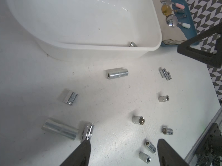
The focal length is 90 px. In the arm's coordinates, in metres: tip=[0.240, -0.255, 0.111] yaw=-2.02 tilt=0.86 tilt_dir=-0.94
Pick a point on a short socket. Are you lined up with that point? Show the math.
Short socket: pixel (87, 131)
Where the gripper would land if it went straight down: (94, 128)
Offset right in the picture ~ -0.013 m
Offset up in the picture ~ -0.002 m
Picture right, in the arm's axes = (cos(yaw), sin(yaw)) = (cos(-2.02), sin(-2.02)) = (-0.434, -0.901)
Picture up, in the arm's axes = (-sin(yaw), cos(yaw)) = (0.901, -0.434)
Move = offset right * picture right + offset up * picture up = -0.013 * (-0.434, -0.901) + (-0.002) * (0.901, -0.434) = (0.004, 0.013) m
Target = tip + move = (0.240, -0.255) + (0.004, 0.013) = (0.244, -0.242) m
Length of the move = sqrt(0.004**2 + 0.013**2) = 0.014 m
Lined up (within 0.02 m)? 0.014 < 0.02, so yes
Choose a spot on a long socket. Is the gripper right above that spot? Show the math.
Long socket: pixel (60, 130)
Where the gripper would land if it went straight down: (94, 128)
Offset right in the picture ~ -0.053 m
Offset up in the picture ~ 0.002 m
Picture right, in the arm's axes = (cos(yaw), sin(yaw)) = (cos(-2.02), sin(-2.02)) = (-0.434, -0.901)
Picture up, in the arm's axes = (-sin(yaw), cos(yaw)) = (0.901, -0.434)
Move = offset right * picture right + offset up * picture up = -0.053 * (-0.434, -0.901) + 0.002 * (0.901, -0.434) = (0.025, 0.047) m
Target = tip + move = (0.240, -0.255) + (0.025, 0.047) = (0.265, -0.208) m
Length of the move = sqrt(0.025**2 + 0.047**2) = 0.053 m
Lined up (within 0.02 m)? 0.053 >= 0.02, so no
